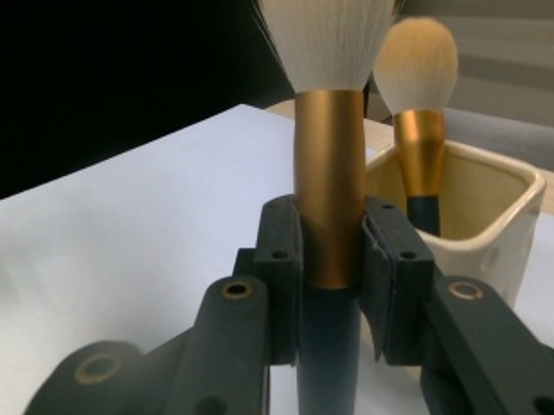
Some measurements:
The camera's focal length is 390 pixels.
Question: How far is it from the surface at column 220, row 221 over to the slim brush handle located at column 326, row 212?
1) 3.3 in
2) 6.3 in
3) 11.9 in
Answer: 3)

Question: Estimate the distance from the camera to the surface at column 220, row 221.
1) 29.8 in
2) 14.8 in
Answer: 2)

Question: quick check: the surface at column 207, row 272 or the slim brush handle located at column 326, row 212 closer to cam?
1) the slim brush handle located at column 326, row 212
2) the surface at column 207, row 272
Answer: 1)

